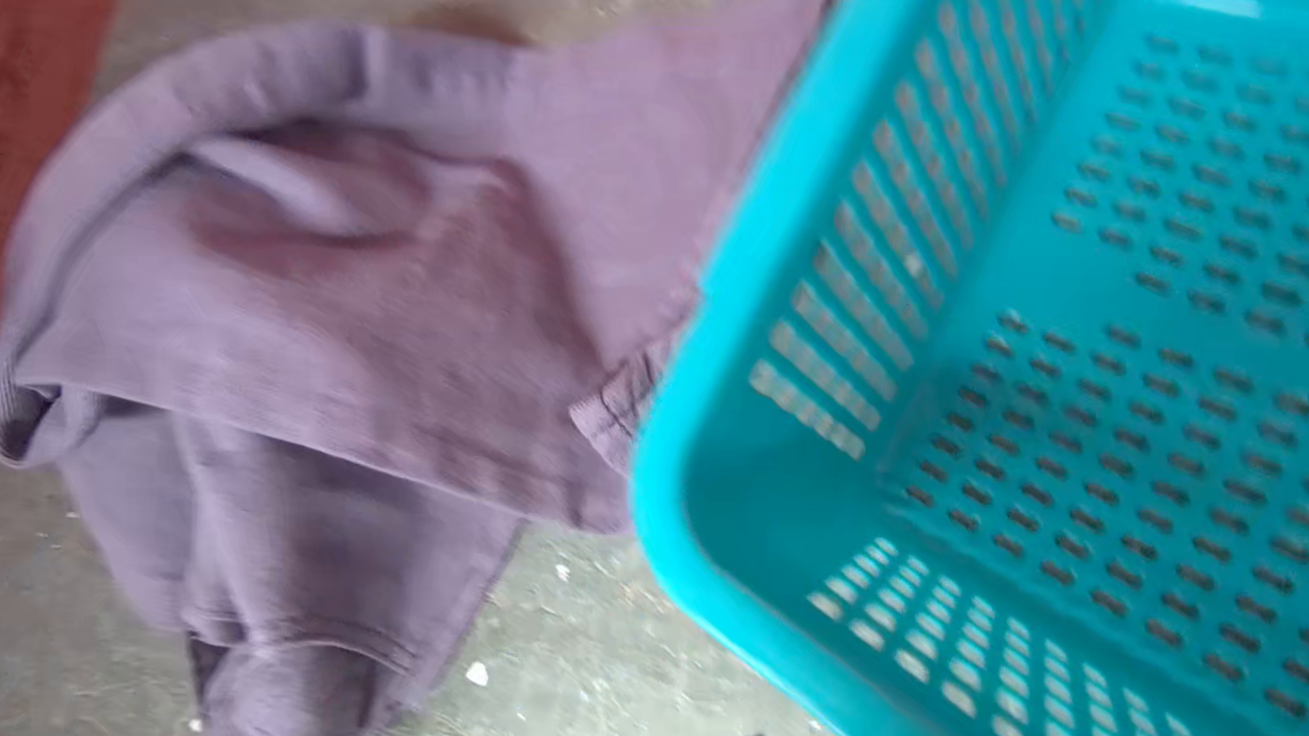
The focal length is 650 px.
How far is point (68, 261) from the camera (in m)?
0.26
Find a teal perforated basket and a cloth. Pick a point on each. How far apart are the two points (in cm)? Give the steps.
Teal perforated basket: pixel (1118, 470), depth ≈ 20.7 cm
Cloth: pixel (362, 242), depth ≈ 27.6 cm
Offset across the image ≈ 28.7 cm
Depth offset = 27.6 − 20.7 = 6.9 cm
Distance = √(offset across the image² + depth offset²) = √(28.7² + 6.9²) = 29.5 cm
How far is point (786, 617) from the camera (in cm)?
13.6
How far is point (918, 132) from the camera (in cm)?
18.1
